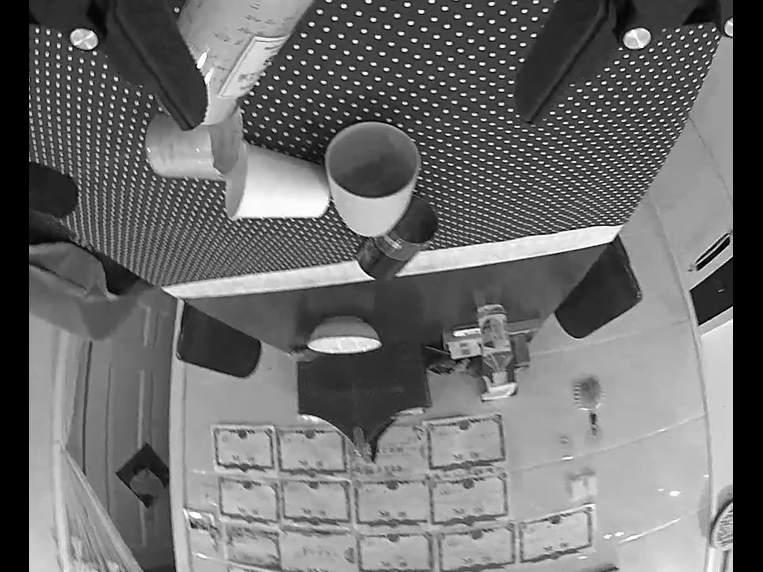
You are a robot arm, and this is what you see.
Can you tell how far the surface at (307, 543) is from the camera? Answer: 4 feet
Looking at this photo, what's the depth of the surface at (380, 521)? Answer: 4 feet
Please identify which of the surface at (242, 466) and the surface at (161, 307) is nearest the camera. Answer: The surface at (242, 466)
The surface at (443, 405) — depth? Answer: 4 feet
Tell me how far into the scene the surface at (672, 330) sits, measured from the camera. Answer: 4 feet
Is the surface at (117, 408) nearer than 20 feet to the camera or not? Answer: Yes
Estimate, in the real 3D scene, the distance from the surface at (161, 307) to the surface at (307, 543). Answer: 6 feet
